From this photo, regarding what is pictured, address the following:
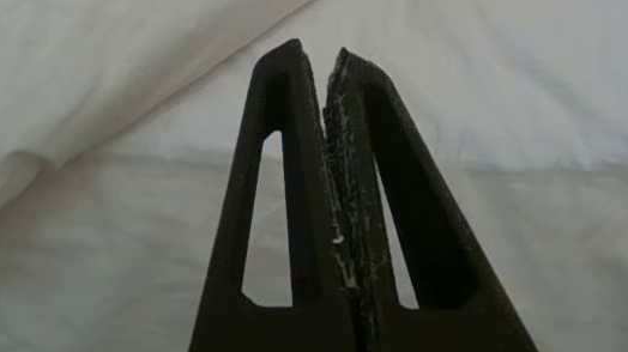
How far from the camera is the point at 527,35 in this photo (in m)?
0.38

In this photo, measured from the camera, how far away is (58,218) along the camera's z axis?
1.211 ft

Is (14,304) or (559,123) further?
(14,304)

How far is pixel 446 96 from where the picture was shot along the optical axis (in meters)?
0.36

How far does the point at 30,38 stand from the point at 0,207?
0.250ft

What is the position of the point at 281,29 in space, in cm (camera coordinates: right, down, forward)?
(-1.7, -7.2, 37.5)

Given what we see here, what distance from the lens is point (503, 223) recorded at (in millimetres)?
368

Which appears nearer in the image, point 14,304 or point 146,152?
point 146,152

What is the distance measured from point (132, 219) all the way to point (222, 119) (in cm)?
6.7

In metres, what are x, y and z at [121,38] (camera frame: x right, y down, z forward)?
(-0.082, -0.058, 0.321)

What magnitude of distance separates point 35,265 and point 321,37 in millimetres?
182

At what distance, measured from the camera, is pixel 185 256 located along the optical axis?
38.0cm

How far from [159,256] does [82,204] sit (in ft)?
0.15

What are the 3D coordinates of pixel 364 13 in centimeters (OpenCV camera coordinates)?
(2.5, -8.3, 39.1)

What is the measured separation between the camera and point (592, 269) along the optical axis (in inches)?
14.98

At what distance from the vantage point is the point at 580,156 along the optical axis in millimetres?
358

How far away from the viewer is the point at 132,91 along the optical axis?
12.95 inches

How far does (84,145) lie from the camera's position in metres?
0.33

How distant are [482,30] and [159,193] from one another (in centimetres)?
17.7
